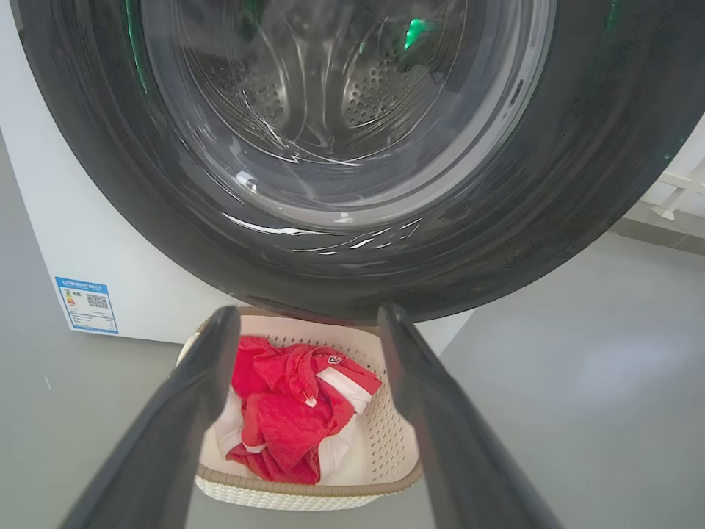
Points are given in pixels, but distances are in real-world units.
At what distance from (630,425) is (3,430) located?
3.617ft

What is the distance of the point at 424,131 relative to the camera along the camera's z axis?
15.76 inches

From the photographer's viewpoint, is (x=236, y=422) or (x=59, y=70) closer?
(x=59, y=70)

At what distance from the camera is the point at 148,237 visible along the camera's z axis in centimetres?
37.6

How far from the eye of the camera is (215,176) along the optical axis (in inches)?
14.40

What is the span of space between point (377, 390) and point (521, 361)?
1.386 ft

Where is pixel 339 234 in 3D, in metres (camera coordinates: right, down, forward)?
(-0.014, -0.032, 0.401)

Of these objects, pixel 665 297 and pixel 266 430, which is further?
pixel 665 297

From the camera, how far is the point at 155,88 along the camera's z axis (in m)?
0.319

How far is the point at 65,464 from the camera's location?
1.307 feet

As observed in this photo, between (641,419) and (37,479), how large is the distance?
1.084 meters

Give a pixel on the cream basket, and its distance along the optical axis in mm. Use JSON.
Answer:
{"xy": [390, 455], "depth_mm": 470}

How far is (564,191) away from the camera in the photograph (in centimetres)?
30.7

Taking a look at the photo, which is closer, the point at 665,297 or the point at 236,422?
the point at 236,422

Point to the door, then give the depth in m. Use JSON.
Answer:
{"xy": [352, 147], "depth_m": 0.414}

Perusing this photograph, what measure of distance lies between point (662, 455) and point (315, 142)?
2.916 feet

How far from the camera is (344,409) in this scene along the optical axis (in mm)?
449

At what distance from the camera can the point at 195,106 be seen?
35.6 cm

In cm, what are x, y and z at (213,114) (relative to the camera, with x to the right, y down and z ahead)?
(-14.5, -15.8, 36.7)
